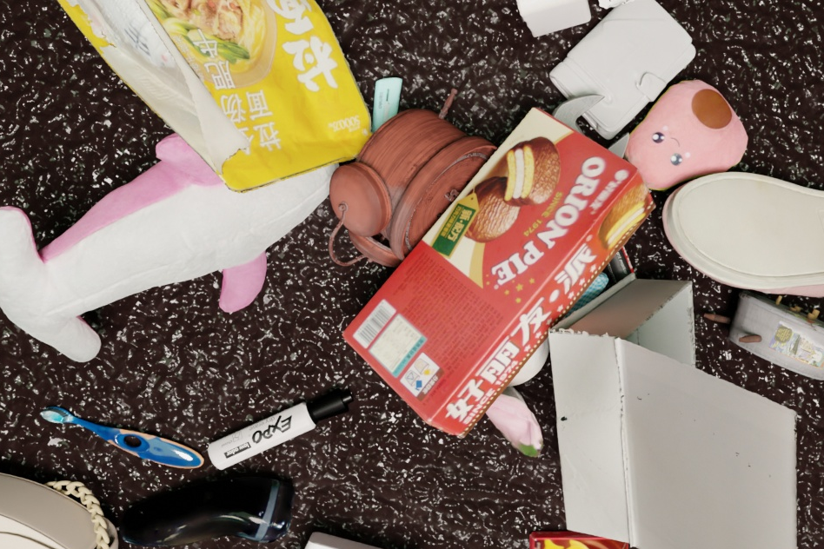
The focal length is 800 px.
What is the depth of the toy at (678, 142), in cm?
70.2
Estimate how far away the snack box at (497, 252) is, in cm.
60.8
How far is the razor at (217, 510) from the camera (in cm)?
67.3
